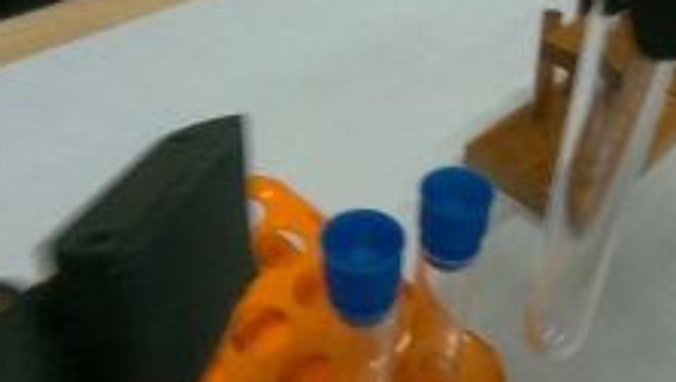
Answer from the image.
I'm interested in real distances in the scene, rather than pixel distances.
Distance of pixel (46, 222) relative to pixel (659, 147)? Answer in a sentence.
Measured point to point, pixel (659, 147) and pixel (46, 222) are 28.5 centimetres apart.
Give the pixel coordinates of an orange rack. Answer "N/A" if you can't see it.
(319, 377)
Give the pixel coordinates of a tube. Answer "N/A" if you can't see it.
(592, 180)
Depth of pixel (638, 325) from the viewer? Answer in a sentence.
From where the picture was taken, pixel (638, 325) is about 24.6 centimetres away.
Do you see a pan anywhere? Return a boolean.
false
